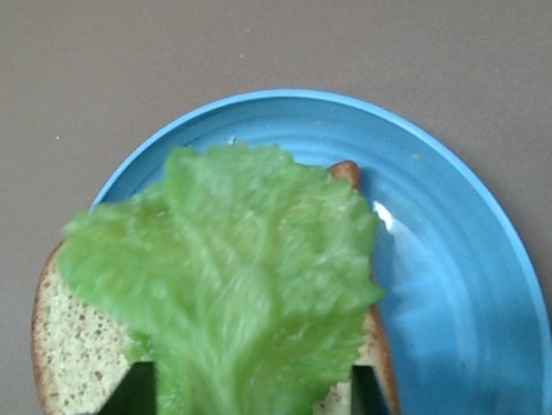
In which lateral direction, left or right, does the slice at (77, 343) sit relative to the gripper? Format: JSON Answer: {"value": "left"}
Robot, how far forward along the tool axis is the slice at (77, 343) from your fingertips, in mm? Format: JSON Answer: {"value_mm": 34}
